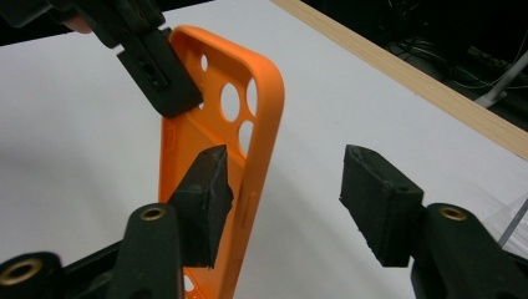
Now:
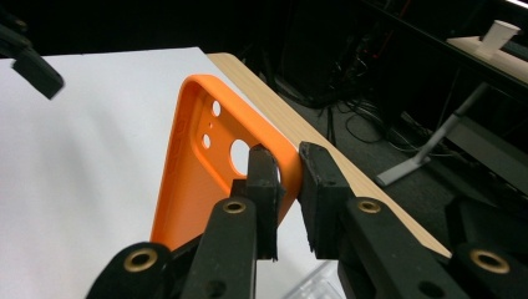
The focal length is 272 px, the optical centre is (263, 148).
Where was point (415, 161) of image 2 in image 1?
[489, 97]
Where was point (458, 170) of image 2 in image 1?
out of view
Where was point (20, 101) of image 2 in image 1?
[103, 71]
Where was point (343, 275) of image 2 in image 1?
on the gripper
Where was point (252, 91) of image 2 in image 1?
[326, 31]
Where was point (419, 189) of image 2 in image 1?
hidden
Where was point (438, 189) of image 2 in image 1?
[521, 127]
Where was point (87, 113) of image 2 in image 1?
hidden
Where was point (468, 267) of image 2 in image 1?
on the gripper
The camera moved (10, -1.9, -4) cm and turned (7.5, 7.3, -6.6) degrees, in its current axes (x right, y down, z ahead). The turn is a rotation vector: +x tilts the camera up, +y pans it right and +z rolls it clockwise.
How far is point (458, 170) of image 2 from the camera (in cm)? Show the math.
Same point in image 1: out of view, so can't triangulate
Estimated depth ≈ 169.0 cm
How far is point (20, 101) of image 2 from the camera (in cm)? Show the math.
Same point in image 1: (103, 71)
Lens distortion: small
Corrected for the turn = (103, 71) rotated by (-7.5, -7.3, 6.6) degrees = (68, 83)
Parallax in x = 68 - 20 = 48 px
Pixels from centre = 68 - 263 = -195 px
Depth = (focal length * move right - pixels from centre * move ahead) / parallax = (272 * 10 - (-195) * (-4)) / 48 = (2720 - 780) / 48 = 1940 / 48 = 40.4 cm
